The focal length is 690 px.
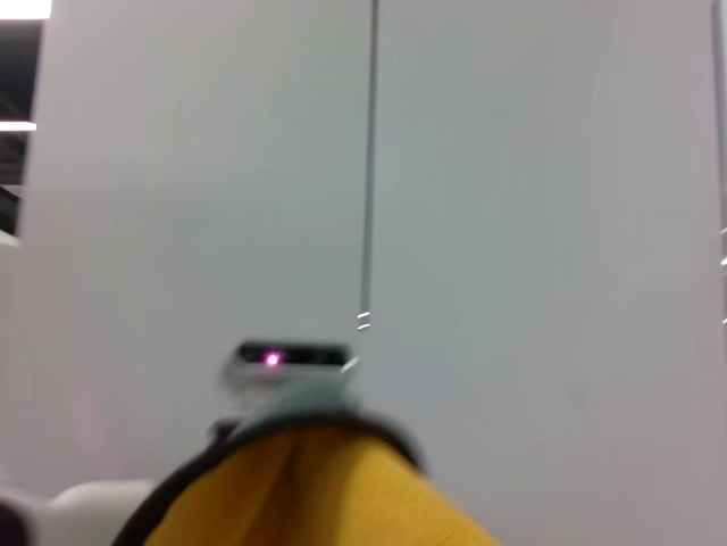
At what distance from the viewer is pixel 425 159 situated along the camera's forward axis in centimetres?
79.4

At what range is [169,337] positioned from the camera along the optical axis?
762 millimetres

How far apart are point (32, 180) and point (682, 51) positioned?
2.531 feet

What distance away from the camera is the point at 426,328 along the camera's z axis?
29.60 inches

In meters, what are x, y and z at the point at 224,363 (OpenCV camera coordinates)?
(-0.161, 0.097, 0.755)

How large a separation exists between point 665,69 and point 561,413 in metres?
0.416

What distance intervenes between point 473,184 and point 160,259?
0.365m

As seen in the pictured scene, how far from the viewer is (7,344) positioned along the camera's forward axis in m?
0.768

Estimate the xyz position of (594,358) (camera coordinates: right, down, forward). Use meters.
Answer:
(0.240, 0.090, 0.742)

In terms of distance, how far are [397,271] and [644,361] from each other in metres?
0.282

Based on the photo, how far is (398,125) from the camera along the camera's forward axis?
0.804 metres

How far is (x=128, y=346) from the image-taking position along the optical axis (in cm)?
76.1

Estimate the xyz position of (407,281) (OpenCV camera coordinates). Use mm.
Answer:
(40, 8, 764)

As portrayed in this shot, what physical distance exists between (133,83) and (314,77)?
8.52 inches

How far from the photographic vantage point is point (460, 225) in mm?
777

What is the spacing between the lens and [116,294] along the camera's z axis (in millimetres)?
775

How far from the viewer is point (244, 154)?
0.805 m
